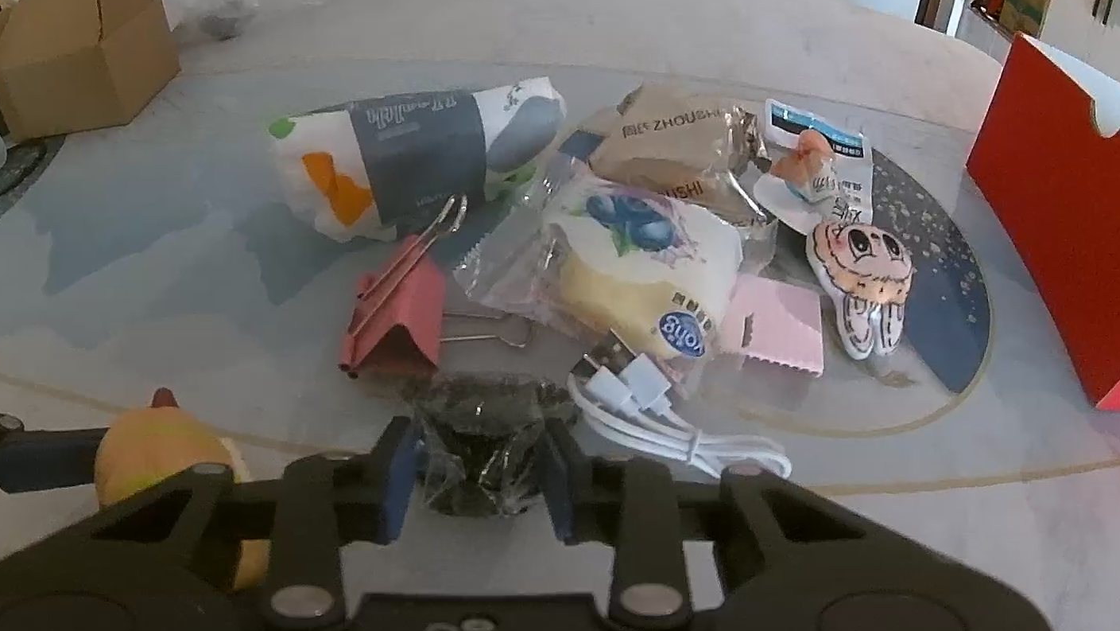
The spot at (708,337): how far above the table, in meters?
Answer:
It's 0.027 m up.
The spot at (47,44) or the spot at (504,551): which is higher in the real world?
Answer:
The spot at (47,44) is higher.
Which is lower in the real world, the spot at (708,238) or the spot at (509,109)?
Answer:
It's the spot at (708,238).
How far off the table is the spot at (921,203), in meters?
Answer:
It's 0.000 m up.
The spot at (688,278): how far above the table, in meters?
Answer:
Its height is 0.038 m.
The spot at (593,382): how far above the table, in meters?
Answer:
It's 0.024 m up.
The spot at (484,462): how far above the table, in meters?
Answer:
Its height is 0.046 m.
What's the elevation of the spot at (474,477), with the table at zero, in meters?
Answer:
It's 0.043 m up.
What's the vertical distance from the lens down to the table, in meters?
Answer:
It's 0.170 m up.
